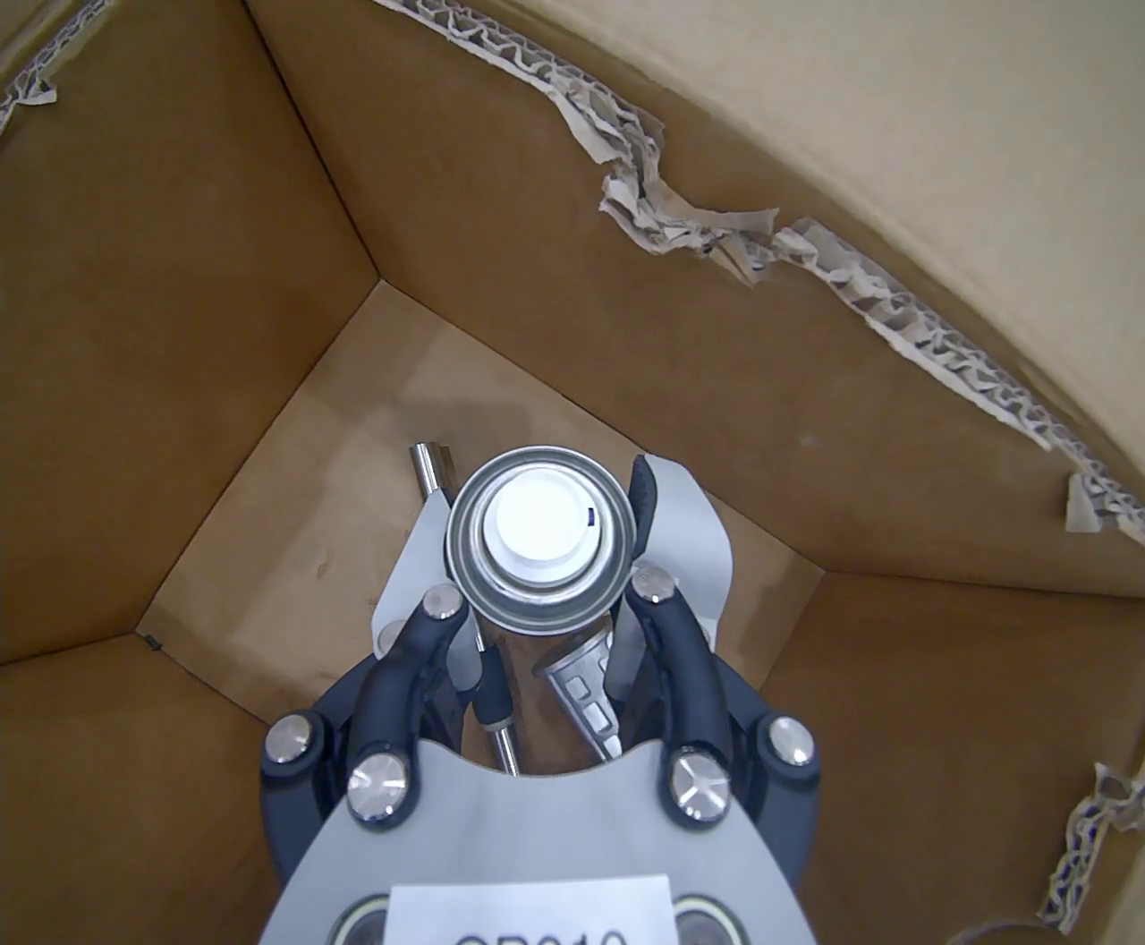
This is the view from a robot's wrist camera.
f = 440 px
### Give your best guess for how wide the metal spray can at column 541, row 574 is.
2 inches

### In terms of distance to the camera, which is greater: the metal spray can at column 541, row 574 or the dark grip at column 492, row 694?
the dark grip

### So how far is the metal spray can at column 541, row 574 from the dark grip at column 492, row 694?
5 inches

